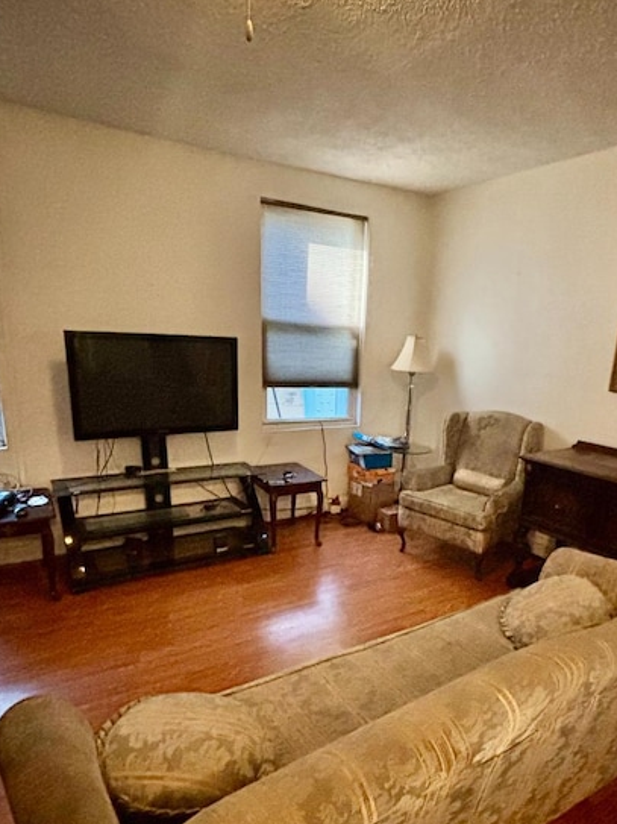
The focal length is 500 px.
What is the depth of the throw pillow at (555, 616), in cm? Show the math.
Edges: (499, 625), (603, 595)
Physical size: about 35.6 cm
Size in pixels = sqrt((603 - 499)^2 + (625 - 595)^2) = 108 px
Distance from the camera = focal length * physical size / size in pixels = 500 * 35.6 / 108 = 164.8 cm
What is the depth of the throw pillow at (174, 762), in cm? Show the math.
Edges: (96, 752), (275, 752)
Physical size: about 33.4 cm
Size in pixels = 275 - 96 = 179 px
Distance from the camera = focal length * physical size / size in pixels = 500 * 33.4 / 179 = 93.3 cm
